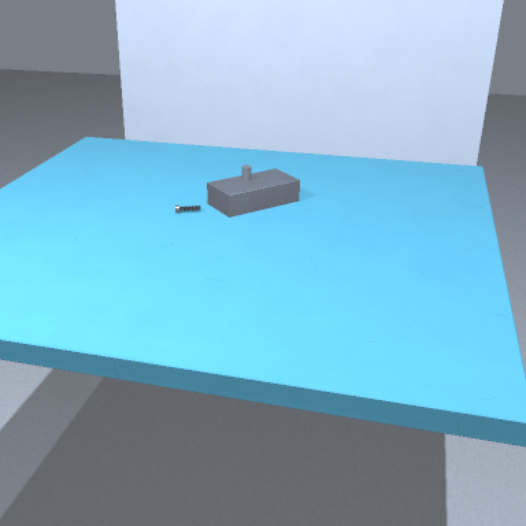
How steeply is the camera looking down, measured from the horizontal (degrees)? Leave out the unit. 26
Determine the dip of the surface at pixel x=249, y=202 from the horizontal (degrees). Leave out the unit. 90
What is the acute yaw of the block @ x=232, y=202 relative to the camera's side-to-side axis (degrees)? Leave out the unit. 34
